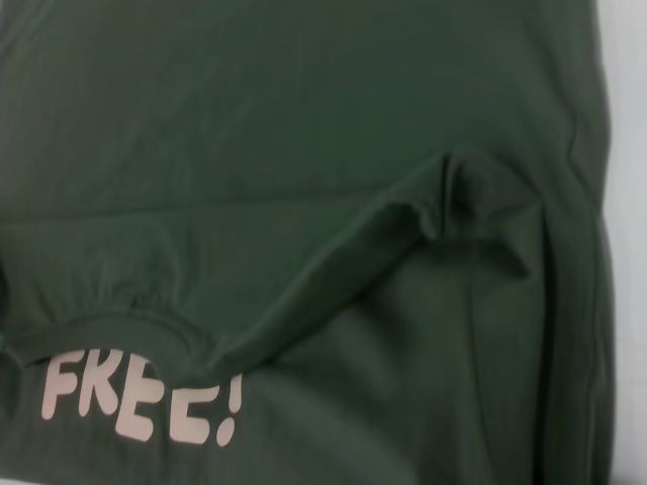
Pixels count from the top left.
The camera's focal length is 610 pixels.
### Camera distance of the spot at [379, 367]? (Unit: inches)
10.3 inches

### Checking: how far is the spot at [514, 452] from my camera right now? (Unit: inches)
8.8 inches

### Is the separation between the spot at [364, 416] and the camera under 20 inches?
yes

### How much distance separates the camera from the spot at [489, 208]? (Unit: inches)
10.0 inches

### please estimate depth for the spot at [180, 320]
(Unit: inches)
13.5 inches

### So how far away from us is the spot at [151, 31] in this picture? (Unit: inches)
17.6 inches

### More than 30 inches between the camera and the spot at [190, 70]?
no

